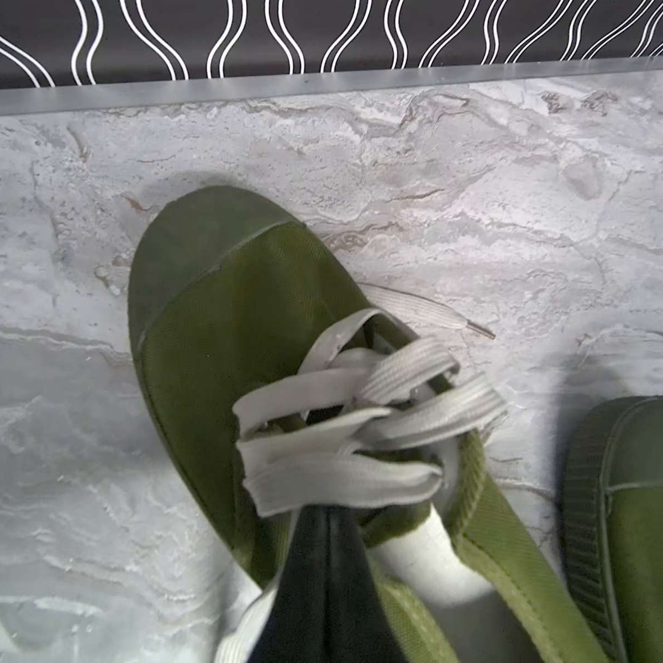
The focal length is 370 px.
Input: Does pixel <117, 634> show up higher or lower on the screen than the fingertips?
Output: lower
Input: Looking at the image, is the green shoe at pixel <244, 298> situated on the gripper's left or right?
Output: left
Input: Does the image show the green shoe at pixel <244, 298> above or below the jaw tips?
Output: above
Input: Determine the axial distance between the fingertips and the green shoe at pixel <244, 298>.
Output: 7.3 cm
